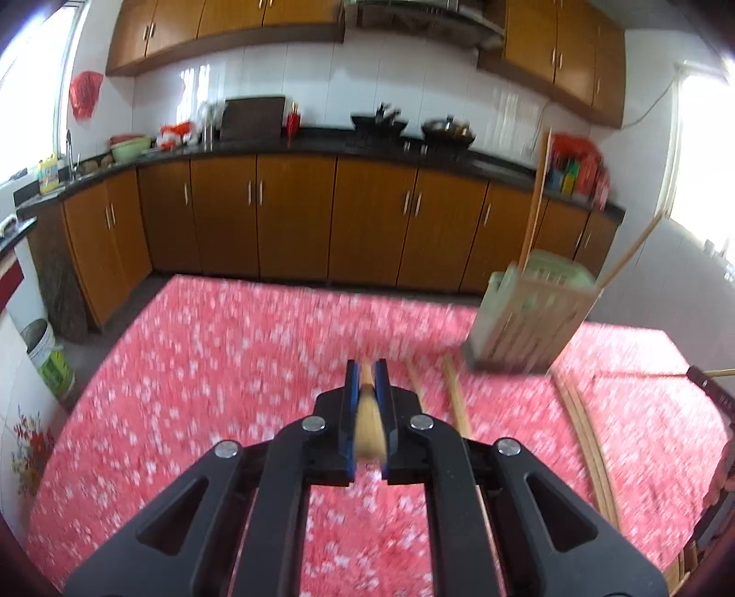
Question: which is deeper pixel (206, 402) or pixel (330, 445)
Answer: pixel (206, 402)

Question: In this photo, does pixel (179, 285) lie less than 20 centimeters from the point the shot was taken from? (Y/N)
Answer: N

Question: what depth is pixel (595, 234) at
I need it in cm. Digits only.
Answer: 135.5

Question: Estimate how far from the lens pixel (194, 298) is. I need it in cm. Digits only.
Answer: 35.6

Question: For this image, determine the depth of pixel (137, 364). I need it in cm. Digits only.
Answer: 24.1

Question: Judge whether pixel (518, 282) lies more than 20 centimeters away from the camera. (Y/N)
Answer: Y

